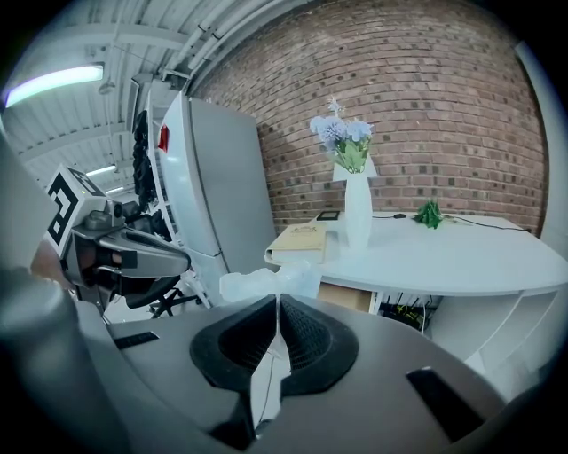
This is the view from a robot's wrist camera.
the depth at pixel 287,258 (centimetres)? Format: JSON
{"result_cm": 36.4}
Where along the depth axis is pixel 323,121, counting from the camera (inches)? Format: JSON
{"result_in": 9.9}
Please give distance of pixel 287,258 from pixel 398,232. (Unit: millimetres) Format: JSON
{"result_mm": 420}
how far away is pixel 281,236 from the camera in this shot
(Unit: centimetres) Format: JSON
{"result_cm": 45.4}
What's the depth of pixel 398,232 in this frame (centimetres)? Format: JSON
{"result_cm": 40.6}
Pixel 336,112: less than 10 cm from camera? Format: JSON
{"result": false}
